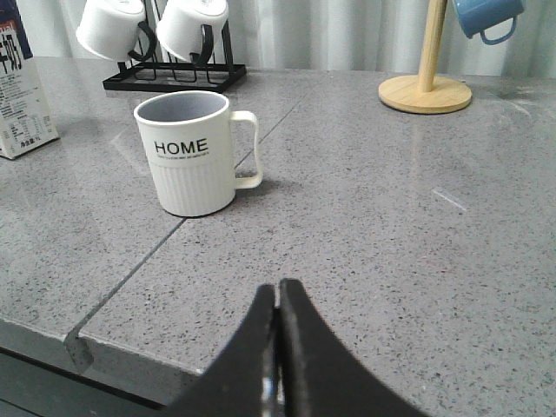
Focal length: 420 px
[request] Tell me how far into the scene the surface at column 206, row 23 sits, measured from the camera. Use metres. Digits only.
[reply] 0.624
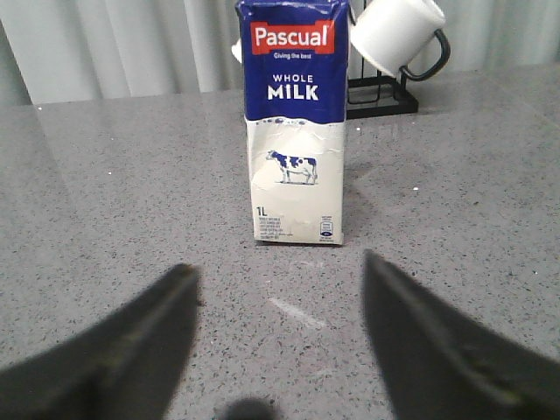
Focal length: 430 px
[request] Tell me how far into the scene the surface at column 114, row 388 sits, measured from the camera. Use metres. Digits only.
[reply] 0.062
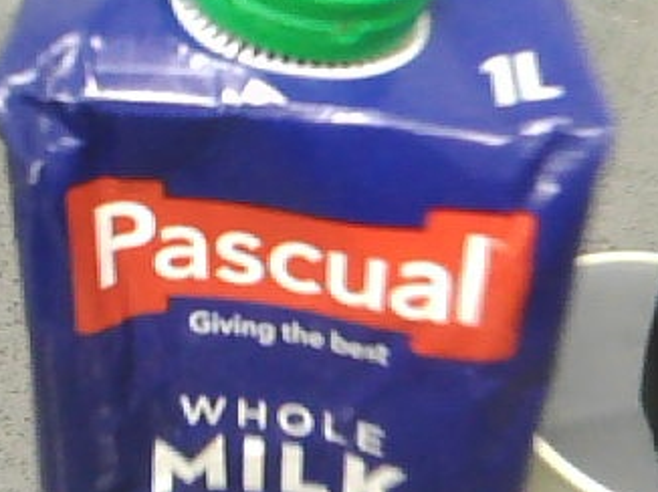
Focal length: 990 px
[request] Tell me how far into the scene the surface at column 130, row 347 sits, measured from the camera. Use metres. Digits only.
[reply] 0.118
